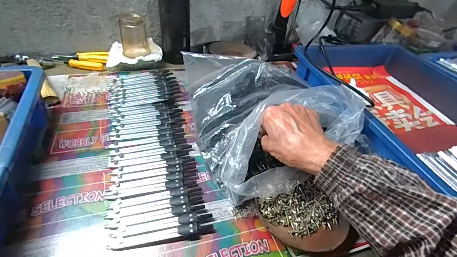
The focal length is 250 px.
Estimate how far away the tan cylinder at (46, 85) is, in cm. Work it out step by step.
Edge pixels: (28, 58), (54, 105)
Physical span ≈ 10.0 cm
Span in the image = √((54 - 28)² + (105 - 58)²) = 54 px
Distance = focal length · physical span / span in the image = 250 · 10.0 / 54 = 46.3 cm
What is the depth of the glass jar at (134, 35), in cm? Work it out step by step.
Edge pixels: (128, 12), (137, 57)
Physical span ≈ 9.8 cm
Span in the image = √((137 - 128)² + (57 - 12)²) = 46 px
Distance = focal length · physical span / span in the image = 250 · 9.8 / 46 = 53.3 cm
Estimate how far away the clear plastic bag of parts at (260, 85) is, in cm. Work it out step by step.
Edge pixels: (194, 128), (363, 128)
Physical span ≈ 28.3 cm
Span in the image = 363 - 194 = 169 px
Distance = focal length · physical span / span in the image = 250 · 28.3 / 169 = 41.9 cm
